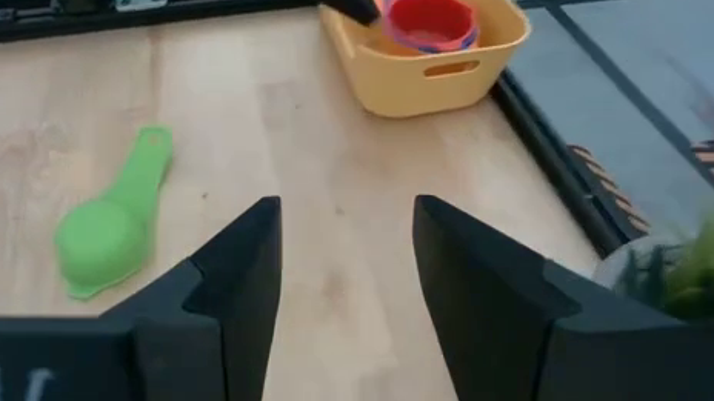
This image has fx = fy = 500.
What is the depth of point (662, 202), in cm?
136.8
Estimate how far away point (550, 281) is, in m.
0.07
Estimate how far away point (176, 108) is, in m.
0.43
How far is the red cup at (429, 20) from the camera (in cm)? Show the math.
Actual span ≈ 7.0 cm
Endpoints: (390, 20), (474, 20)
Span in the image = 474 - 390 = 84 px
Distance = focal length × actual span / span in the image = 500 × 7.0 / 84 = 41.7 cm
